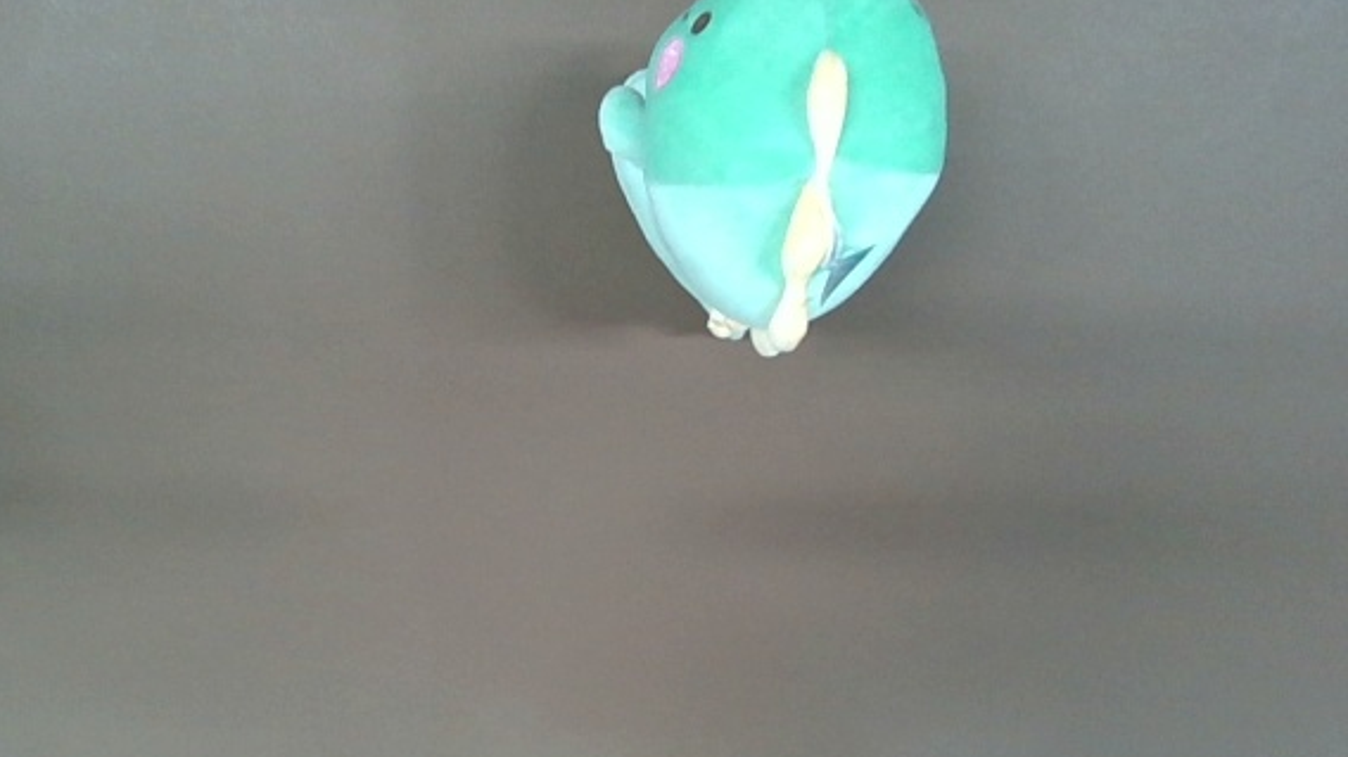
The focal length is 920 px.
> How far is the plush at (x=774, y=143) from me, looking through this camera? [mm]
about 283 mm
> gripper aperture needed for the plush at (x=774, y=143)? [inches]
about 4.6 in
